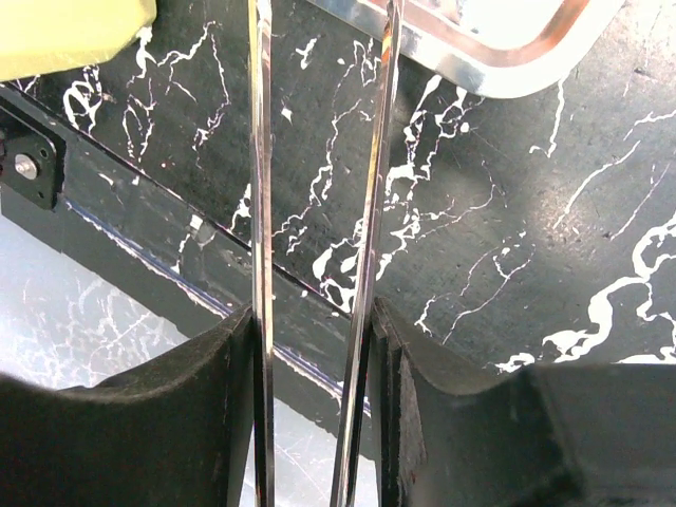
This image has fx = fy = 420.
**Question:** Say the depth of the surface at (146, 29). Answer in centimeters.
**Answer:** About 24 cm.

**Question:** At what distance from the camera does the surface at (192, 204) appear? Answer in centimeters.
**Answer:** The depth is 29 cm.

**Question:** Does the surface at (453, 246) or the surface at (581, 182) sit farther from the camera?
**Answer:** I think the surface at (453, 246).

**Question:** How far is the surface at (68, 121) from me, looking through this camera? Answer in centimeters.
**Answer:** Depth: 29 cm.

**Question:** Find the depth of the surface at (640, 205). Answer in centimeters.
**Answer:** I'd estimate 20 cm.

